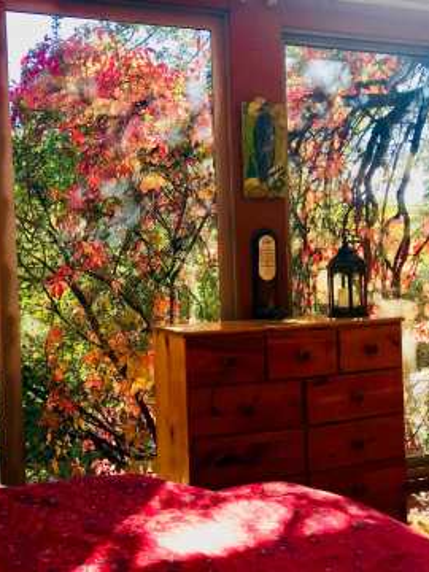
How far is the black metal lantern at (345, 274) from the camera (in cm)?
305.7
